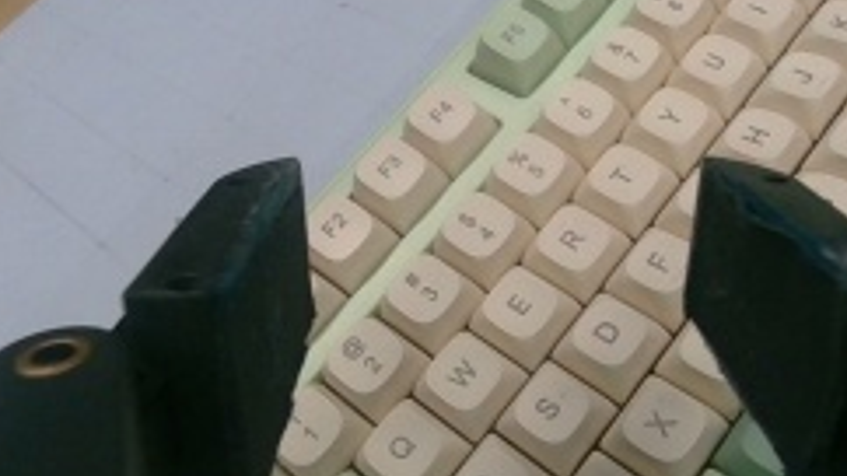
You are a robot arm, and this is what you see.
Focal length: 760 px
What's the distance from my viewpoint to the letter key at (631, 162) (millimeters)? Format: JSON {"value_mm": 170}
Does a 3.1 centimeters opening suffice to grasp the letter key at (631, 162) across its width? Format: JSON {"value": true}
